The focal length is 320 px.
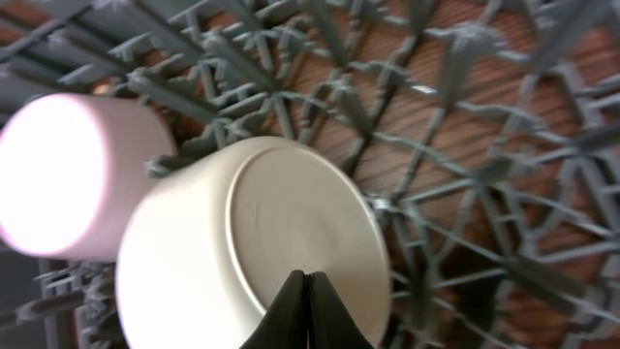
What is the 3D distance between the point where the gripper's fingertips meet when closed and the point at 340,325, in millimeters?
35

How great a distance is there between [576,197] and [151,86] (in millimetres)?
243

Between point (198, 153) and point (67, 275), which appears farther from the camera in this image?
point (67, 275)

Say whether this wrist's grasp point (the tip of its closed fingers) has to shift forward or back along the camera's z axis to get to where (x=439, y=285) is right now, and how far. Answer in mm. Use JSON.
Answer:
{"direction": "forward", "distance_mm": 87}

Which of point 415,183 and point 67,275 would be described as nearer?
point 415,183

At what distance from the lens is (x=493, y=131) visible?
190 millimetres

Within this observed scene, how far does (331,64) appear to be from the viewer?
0.750 ft

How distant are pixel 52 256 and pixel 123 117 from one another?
3.57 inches

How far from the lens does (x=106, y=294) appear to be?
0.166m

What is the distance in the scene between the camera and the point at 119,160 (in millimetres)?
179

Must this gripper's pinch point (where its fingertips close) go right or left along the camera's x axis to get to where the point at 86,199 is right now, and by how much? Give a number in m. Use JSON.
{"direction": "left", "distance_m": 0.120}

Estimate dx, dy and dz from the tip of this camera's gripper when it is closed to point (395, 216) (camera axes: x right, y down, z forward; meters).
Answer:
(0.055, -0.008, 0.099)

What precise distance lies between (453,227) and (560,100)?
9.6cm

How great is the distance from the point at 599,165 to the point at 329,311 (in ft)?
0.600

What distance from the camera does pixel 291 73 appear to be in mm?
237

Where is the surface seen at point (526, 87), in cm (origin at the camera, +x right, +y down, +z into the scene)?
(12.8, -5.0, 18.2)

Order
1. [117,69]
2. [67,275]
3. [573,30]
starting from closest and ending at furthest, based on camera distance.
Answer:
[573,30] < [117,69] < [67,275]

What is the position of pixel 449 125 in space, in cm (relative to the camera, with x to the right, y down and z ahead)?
(9.1, -3.0, 19.9)

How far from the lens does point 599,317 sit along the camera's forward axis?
0.150 m

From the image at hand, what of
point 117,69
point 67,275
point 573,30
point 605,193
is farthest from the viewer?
point 67,275

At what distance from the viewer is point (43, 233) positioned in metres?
0.178

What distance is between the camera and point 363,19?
0.214 m

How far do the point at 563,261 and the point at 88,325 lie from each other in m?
0.343

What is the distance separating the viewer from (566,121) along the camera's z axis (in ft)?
0.585

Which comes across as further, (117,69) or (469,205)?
(117,69)

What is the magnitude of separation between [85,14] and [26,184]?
0.143 metres

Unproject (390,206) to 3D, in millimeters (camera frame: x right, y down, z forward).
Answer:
(52, 21, 194)
